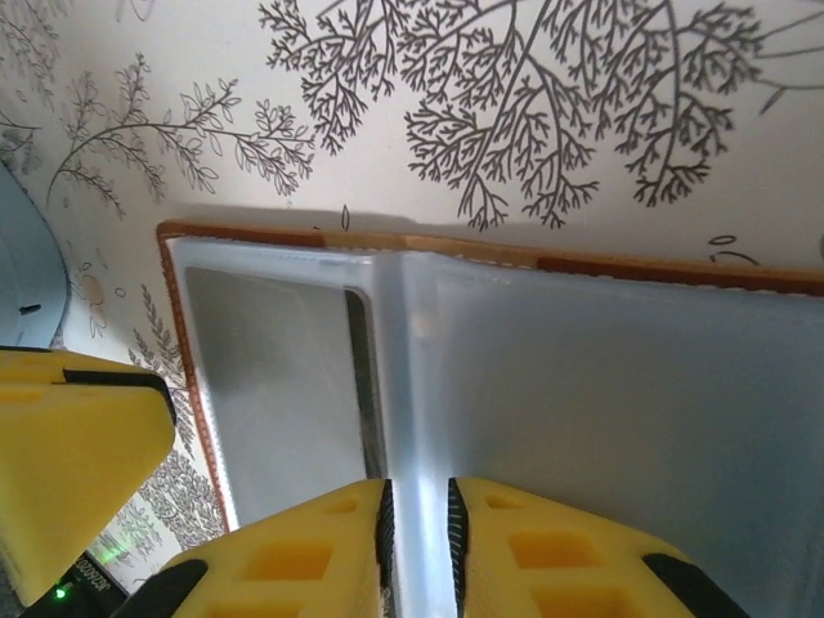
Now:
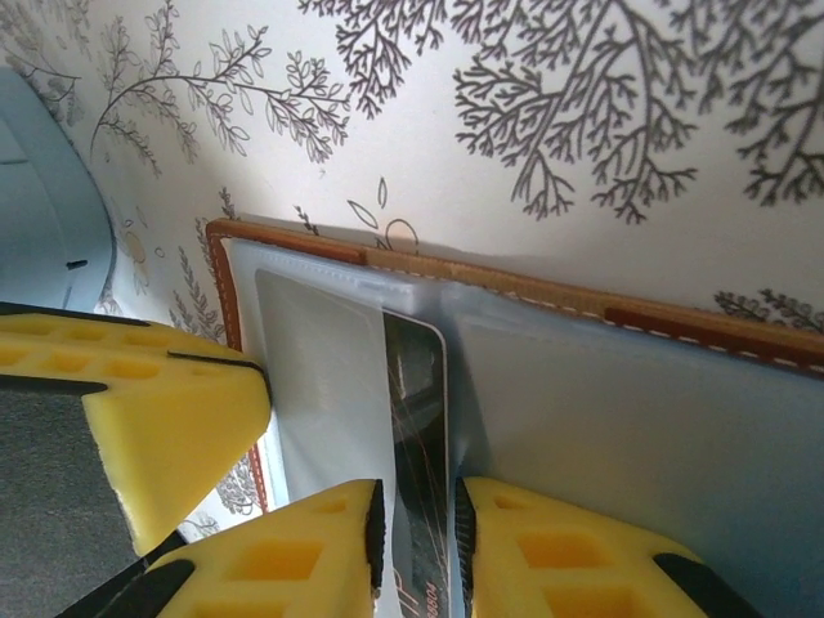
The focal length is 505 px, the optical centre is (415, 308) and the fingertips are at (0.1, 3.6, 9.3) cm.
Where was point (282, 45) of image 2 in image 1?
[251, 95]
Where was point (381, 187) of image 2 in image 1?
[344, 213]
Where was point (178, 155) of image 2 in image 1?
[144, 196]
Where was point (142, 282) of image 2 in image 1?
[98, 325]
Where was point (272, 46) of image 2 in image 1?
[242, 96]
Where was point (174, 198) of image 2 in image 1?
[138, 238]
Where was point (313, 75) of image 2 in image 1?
[280, 119]
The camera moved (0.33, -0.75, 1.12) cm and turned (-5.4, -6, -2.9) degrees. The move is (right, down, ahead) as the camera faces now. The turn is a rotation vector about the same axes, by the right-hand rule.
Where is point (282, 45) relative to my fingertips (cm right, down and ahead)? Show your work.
Same point in image 1: (251, 95)
Lens distortion: small
With the camera's turn undone = (251, 95) rotated by (5.4, 6, 2.9) degrees = (314, 36)
Shift in x = 314 − 282 = 32 px
Pixels from centre = 314 − 415 = -101 px
Depth = (focal length × move right − pixels from centre × move ahead) / shift = (505 × 0.33 − (-101) × 1.12) / 32 = (166.65 − (-113.12)) / 32 = 279.77 / 32 = 8.7 cm
Right of the camera = (x − centre x) × depth / focal length = (282 − 415) × 8.7 / 505 = -2.3 cm
Down from the camera = (y − centre y) × depth / focal length = (45 − 308) × 8.7 / 505 = -4.5 cm
From the fingertips = (right, down, depth) − fingertips = (-2.3, -4.5, 8.7) − (0.1, 3.6, 9.3) = (-2.4, -8.1, -0.6) cm
Would closing now pinch that exact spot? no
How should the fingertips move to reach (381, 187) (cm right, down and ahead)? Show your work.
Same point in image 1: (344, 213)
Lens distortion: small
With the camera's turn undone = (344, 213) rotated by (5.4, 6, 2.9) degrees = (403, 162)
Shift in y = 162 − 187 = -25 px
Pixels from centre = 162 − 308 = -146 px
Depth = (focal length × move down − pixels from centre × move ahead) / shift = (505 × (-0.75) − (-146) × 1.12) / (-25) = (-378.75 − (-163.52)) / (-25) = -215.23 / (-25) = 8.6 cm
Right of the camera = (x − centre x) × depth / focal length = (381 − 415) × 8.6 / 505 = -0.6 cm
Down from the camera = (y − centre y) × depth / focal length = (187 − 308) × 8.6 / 505 = -2.1 cm
From the fingertips = (right, down, depth) − fingertips = (-0.6, -2.1, 8.6) − (0.1, 3.6, 9.3) = (-0.7, -5.7, -0.7) cm
Would closing now pinch that exact spot? no
